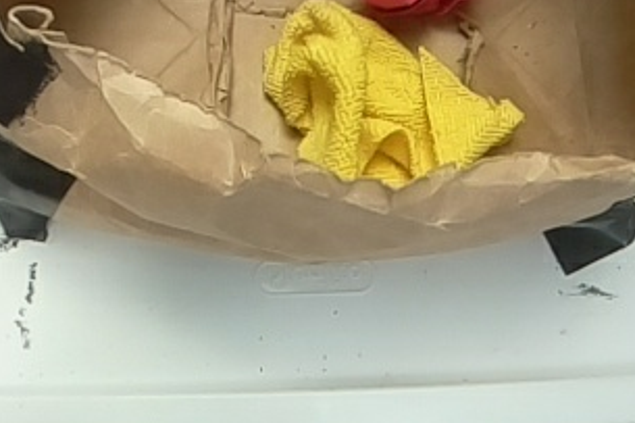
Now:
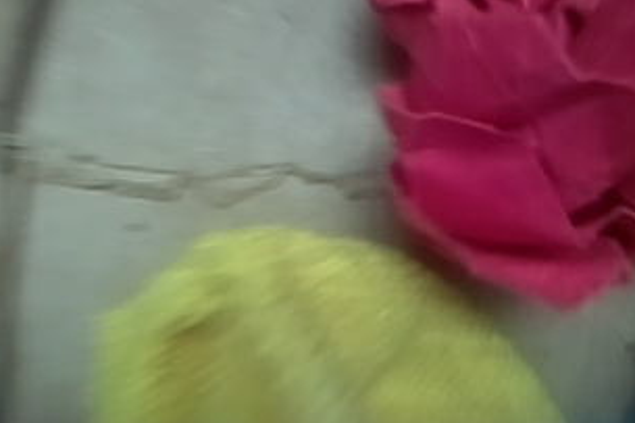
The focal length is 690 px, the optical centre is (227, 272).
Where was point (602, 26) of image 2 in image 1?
out of view
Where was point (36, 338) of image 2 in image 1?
[238, 64]
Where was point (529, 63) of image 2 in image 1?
out of view
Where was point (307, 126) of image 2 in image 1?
out of view
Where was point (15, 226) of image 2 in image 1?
[229, 26]
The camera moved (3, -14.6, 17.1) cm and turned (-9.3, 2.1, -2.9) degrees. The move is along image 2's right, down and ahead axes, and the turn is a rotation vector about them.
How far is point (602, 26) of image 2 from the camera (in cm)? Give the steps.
Match in image 1: out of view, so can't triangulate
Estimated depth ≈ 6.7 cm
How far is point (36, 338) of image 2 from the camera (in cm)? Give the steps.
Match in image 1: (238, 64)
Lens distortion: small
Corrected for the turn = (238, 64) rotated by (9.3, -2.1, 2.9) degrees = (227, -65)
Shift in y = -65 − 338 = -403 px
Pixels from centre = -65 − 272 = -337 px
Depth = (focal length × move down − pixels from centre × move ahead) / shift = (690 × (-14.6) − (-337) × 17.1) / (-403) = (-10074 − (-5762.7)) / (-403) = -4311.3 / (-403) = 10.7 cm
